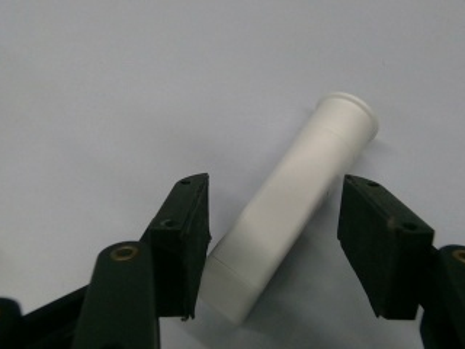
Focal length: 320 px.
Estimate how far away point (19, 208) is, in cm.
12.6
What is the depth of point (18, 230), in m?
0.12
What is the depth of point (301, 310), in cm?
10.8
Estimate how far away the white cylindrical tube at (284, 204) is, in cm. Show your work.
Real size ≈ 8.8 cm
Edge pixels: (213, 305), (359, 100)
Apparent size = √((359 − 213)² + (305 − 100)²) = 252 px
Depth = focal length × real size / apparent size = 320 × 8.8 / 252 = 11.2 cm
